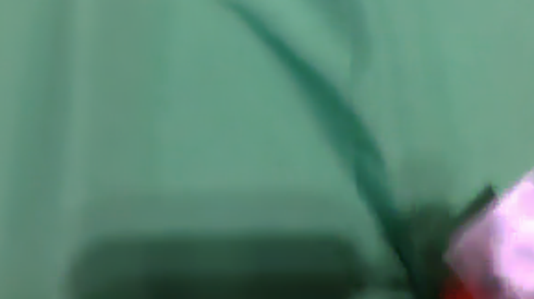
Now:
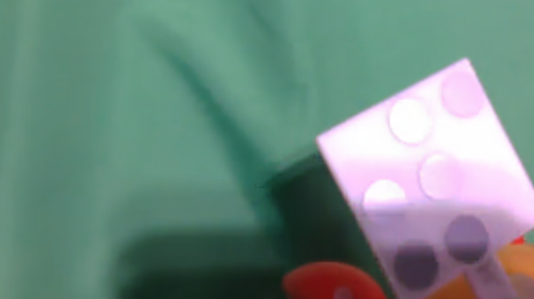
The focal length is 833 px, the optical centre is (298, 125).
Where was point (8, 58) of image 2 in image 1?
[69, 14]
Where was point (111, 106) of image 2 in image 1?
[171, 56]
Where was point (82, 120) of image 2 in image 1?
[143, 71]
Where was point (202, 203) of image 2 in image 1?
[262, 145]
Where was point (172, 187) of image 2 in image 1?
[233, 131]
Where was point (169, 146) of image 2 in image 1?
[227, 92]
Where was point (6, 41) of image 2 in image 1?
out of view
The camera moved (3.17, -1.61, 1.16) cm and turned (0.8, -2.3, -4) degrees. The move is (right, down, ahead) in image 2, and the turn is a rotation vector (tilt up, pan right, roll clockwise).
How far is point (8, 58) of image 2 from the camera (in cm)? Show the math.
In image 1: (69, 14)
Lens distortion: small
With the camera's turn undone = (69, 14) rotated by (-0.8, 2.3, 4) degrees = (113, 13)
Shift in x = 113 − 8 = 105 px
Pixels from centre = 113 − 298 = -185 px
Depth = (focal length × move right − pixels from centre × move ahead) / shift = (833 × 3.17 − (-185) × 1.16) / 105 = (2640.61 − (-214.6)) / 105 = 2855.21 / 105 = 27.2 cm
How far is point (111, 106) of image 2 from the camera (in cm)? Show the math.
In image 1: (171, 56)
Lens distortion: small
With the camera's turn undone = (171, 56) rotated by (-0.8, 2.3, 4) degrees = (210, 61)
Shift in x = 210 − 111 = 99 px
Pixels from centre = 210 − 298 = -88 px
Depth = (focal length × move right − pixels from centre × move ahead) / shift = (833 × 3.17 − (-88) × 1.16) / 99 = (2640.61 − (-102.08)) / 99 = 2742.69 / 99 = 27.7 cm
